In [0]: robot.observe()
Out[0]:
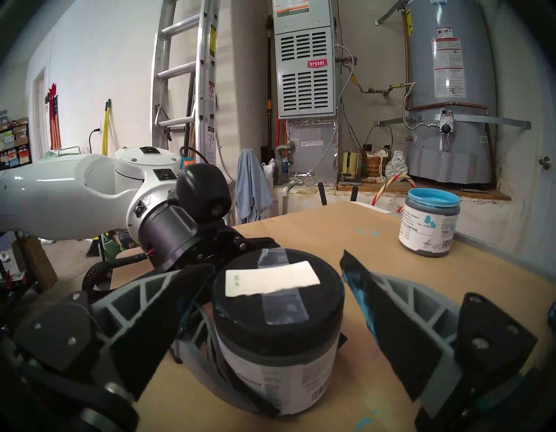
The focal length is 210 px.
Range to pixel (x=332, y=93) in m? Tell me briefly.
Close to 1.178 m.
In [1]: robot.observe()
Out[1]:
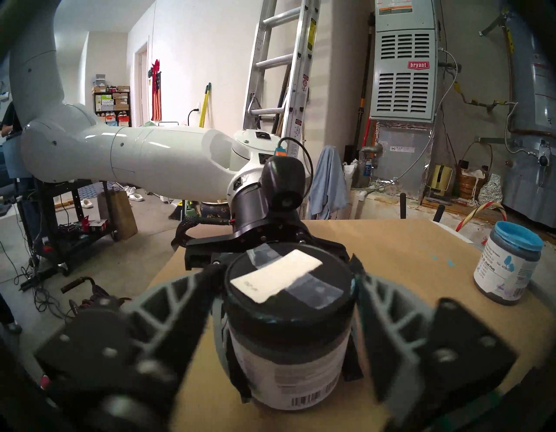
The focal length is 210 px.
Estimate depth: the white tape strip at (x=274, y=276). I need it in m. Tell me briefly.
Approximately 0.103 m.
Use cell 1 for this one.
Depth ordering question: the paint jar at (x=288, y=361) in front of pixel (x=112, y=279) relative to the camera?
yes
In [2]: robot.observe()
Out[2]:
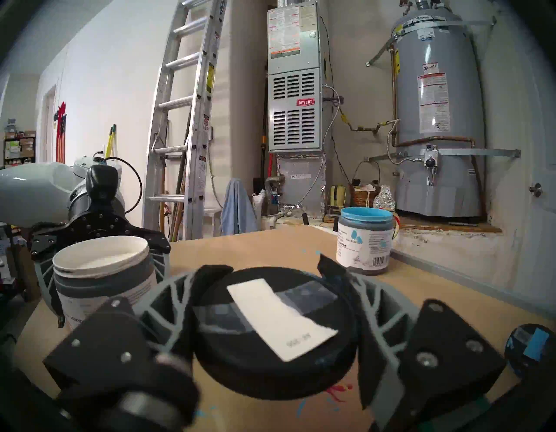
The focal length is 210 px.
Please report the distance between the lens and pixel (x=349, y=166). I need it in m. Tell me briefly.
The depth is 1.877 m.
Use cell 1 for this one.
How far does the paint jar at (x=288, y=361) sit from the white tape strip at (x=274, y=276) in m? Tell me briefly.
0.038 m
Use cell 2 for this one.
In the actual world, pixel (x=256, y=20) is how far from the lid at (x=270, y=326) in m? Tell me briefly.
The distance is about 2.345 m.
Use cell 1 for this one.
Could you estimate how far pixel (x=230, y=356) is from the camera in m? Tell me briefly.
About 0.109 m.
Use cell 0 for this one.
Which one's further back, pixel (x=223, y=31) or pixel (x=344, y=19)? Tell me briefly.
Pixel (x=344, y=19), it's more distant.
